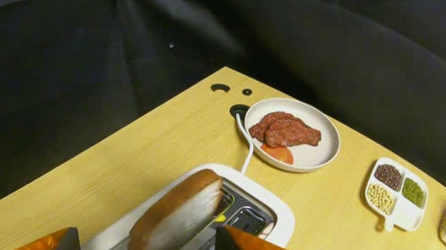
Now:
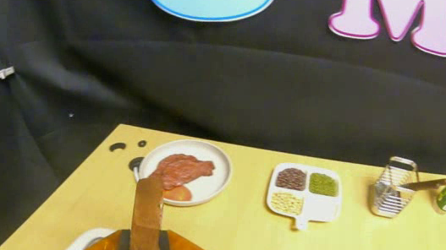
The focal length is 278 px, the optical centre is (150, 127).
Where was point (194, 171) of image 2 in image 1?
[301, 136]
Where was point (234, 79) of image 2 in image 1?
[364, 54]
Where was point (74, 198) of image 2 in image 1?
[162, 130]
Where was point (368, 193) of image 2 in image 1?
[441, 217]
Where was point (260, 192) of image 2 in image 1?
[358, 180]
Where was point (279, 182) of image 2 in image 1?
[378, 175]
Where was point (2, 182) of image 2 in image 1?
[77, 101]
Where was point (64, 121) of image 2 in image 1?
[162, 50]
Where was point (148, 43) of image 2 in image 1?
out of view
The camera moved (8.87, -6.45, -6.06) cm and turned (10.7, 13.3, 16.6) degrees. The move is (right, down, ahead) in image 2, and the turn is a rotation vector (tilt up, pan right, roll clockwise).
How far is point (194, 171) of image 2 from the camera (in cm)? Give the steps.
Match in image 1: (301, 136)
Lens distortion: too large to triangulate
Depth ≈ 60.0 cm
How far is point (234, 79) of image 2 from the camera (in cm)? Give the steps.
Match in image 1: (364, 54)
Lens distortion: too large to triangulate
Depth ≈ 63.5 cm
